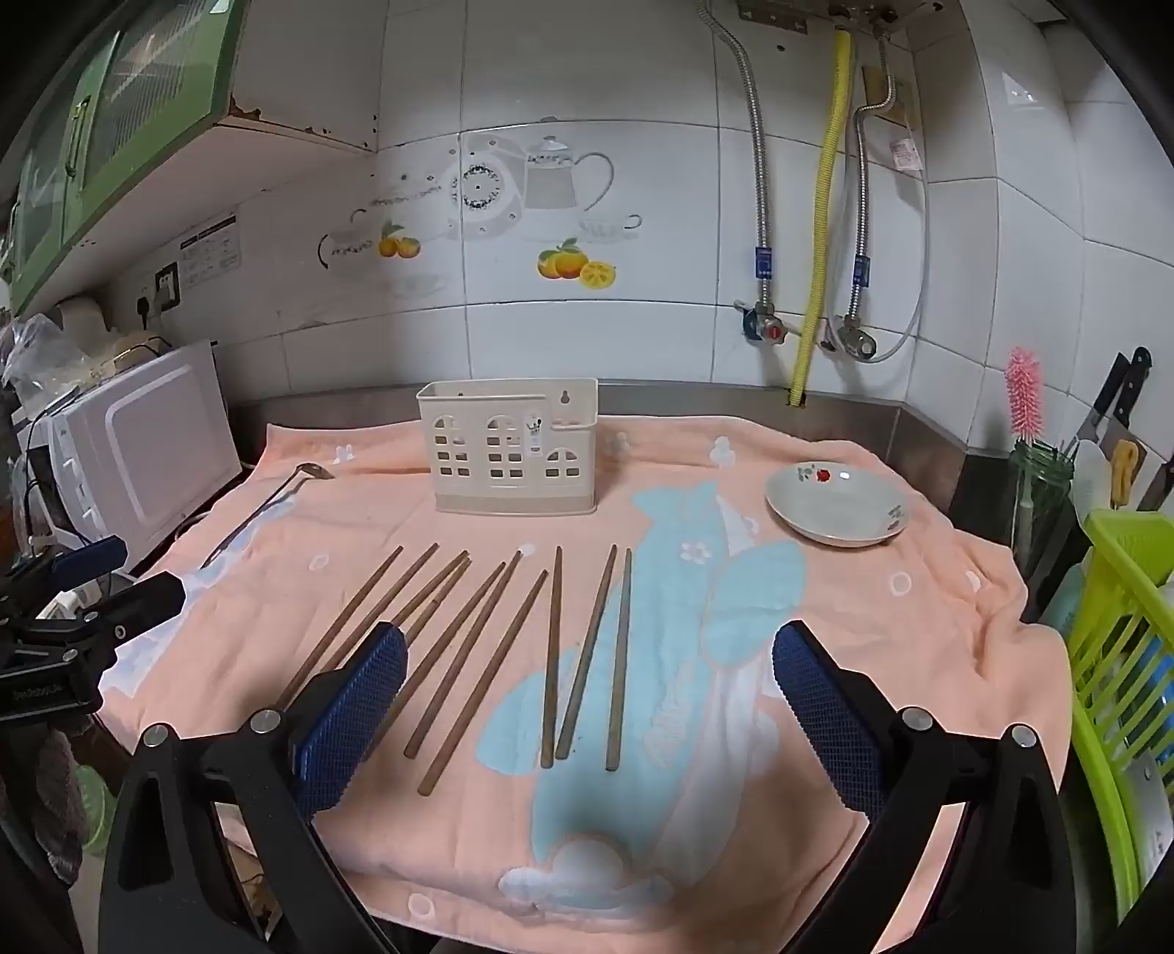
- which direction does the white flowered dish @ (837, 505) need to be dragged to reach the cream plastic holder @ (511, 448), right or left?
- Left
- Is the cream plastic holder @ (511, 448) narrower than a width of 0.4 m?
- Yes
